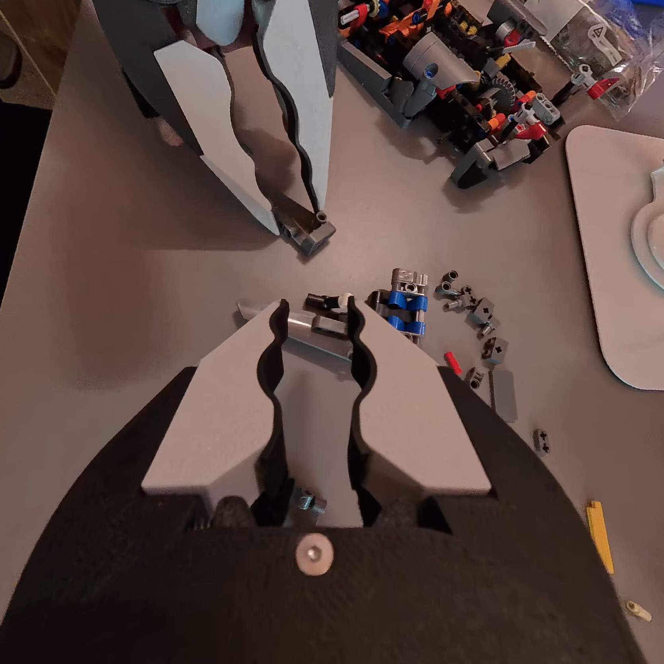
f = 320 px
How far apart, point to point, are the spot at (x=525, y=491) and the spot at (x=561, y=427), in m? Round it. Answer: 0.20 metres
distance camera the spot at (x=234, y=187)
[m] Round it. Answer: 0.17 metres
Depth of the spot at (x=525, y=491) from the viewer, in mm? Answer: 64 millimetres
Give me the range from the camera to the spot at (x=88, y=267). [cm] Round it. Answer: 18 centimetres
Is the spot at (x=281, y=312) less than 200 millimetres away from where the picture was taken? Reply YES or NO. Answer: YES
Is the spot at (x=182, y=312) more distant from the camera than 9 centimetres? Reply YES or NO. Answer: YES
